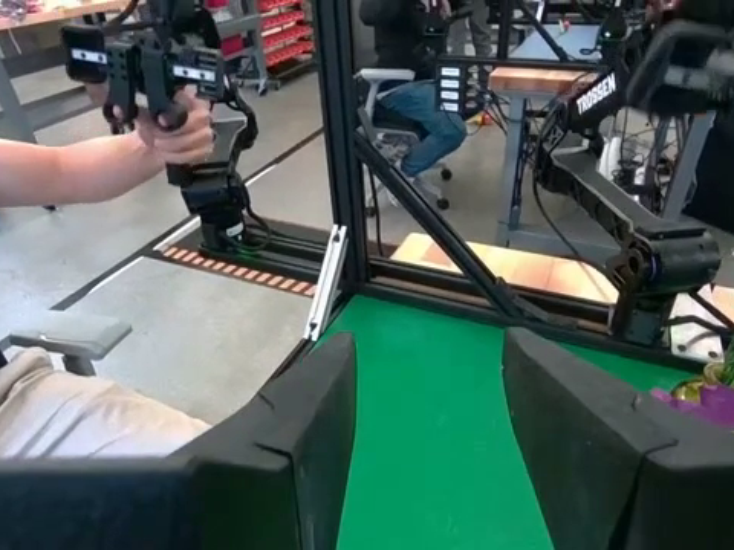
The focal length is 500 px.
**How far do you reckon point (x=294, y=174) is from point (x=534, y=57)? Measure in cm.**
178.9 cm

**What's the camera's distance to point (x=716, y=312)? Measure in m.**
0.586 m

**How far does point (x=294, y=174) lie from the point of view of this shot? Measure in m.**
3.201 m

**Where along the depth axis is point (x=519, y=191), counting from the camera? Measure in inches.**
76.7 in

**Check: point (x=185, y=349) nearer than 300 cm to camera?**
yep

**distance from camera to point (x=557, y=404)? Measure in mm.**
78 mm

